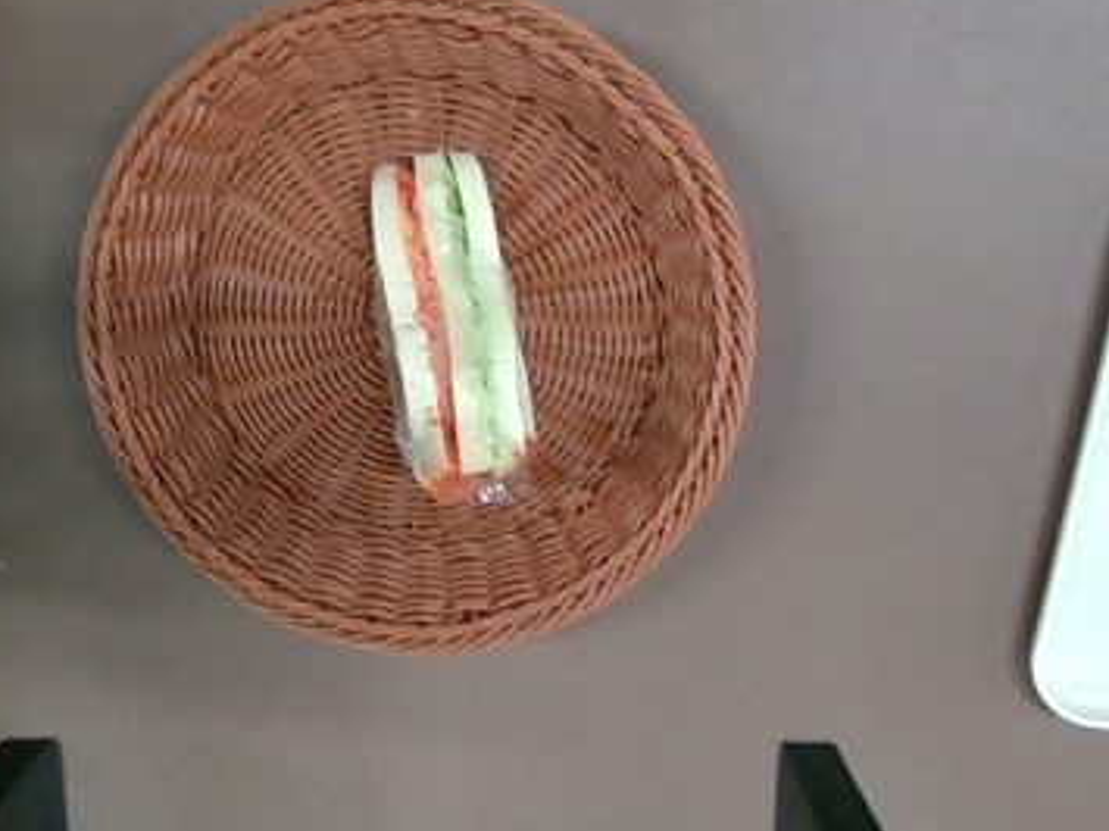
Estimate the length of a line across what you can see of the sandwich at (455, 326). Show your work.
True size ≈ 5.0 cm
Edges: (388, 336), (514, 318)
Size in pixels = √((514 − 388)² + (336 − 318)²) = 127 px
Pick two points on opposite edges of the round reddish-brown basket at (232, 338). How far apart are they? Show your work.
True size ≈ 28.7 cm
Edges: (82, 317), (751, 317)
Size in pixels = 751 − 82 = 669 px
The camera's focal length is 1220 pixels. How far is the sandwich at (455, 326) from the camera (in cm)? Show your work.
Distance = focal length × true size / size in pixels = 1220 × 5.0 / 127 = 48.0 cm
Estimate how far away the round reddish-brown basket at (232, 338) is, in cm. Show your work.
Distance = focal length × true size / size in pixels = 1220 × 28.7 / 669 = 52.3 cm
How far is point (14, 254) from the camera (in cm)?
58.2
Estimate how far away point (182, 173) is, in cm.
53.4
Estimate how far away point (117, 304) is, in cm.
53.4
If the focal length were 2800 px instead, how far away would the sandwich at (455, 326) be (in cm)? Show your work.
Distance = focal length × true size / size in pixels = 2800 × 5.0 / 127 = 110.2 cm
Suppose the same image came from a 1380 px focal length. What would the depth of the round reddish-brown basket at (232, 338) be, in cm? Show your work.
Distance = focal length × true size / size in pixels = 1380 × 28.7 / 669 = 59.2 cm
